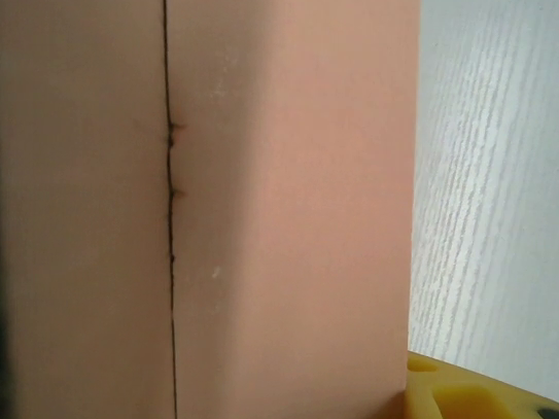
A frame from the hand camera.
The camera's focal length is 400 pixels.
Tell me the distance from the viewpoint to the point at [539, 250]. 17.6 cm
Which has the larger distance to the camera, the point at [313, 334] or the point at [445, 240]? the point at [445, 240]
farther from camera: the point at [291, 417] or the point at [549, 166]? the point at [549, 166]
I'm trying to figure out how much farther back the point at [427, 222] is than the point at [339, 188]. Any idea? 11.2 cm
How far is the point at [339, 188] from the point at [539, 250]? 15.9 cm
